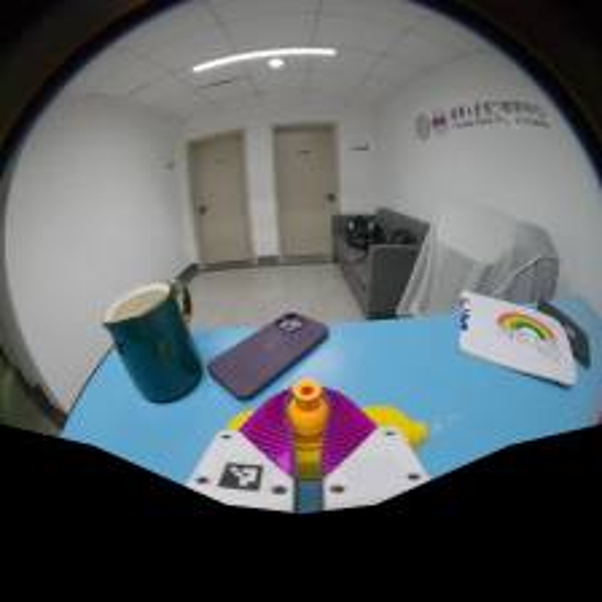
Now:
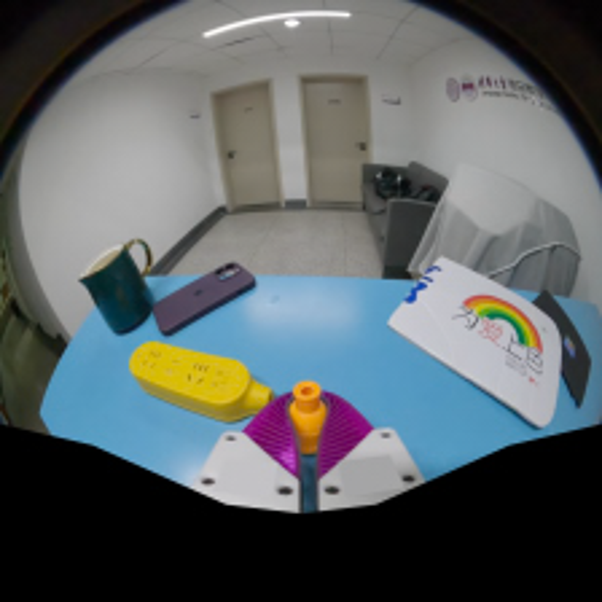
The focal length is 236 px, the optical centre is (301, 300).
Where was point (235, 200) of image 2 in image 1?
[206, 258]
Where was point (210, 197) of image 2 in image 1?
[183, 254]
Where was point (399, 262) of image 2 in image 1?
[384, 306]
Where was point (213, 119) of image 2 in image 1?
[186, 171]
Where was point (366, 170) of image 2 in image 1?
[336, 221]
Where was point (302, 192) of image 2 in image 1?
[273, 247]
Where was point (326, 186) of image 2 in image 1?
[297, 241]
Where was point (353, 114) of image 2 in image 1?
[321, 164]
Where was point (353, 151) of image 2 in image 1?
[322, 203]
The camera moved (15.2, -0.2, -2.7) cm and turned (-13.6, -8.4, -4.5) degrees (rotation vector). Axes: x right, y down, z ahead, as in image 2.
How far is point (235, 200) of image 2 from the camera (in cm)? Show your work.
Same point in image 1: (206, 258)
Lens distortion: too large to triangulate
Estimated depth: about 332.3 cm
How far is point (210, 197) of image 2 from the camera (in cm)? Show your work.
Same point in image 1: (183, 254)
Lens distortion: too large to triangulate
Estimated depth: about 303.5 cm
